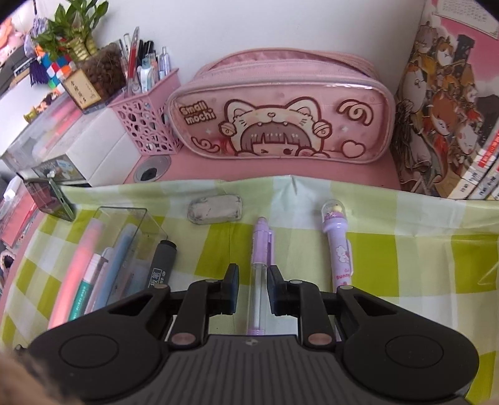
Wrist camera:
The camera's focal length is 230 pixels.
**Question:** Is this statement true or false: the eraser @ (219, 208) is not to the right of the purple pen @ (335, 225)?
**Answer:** true

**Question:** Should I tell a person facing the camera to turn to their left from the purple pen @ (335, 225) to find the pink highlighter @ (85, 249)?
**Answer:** no

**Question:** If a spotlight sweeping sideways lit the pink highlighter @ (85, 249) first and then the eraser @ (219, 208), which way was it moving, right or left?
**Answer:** right

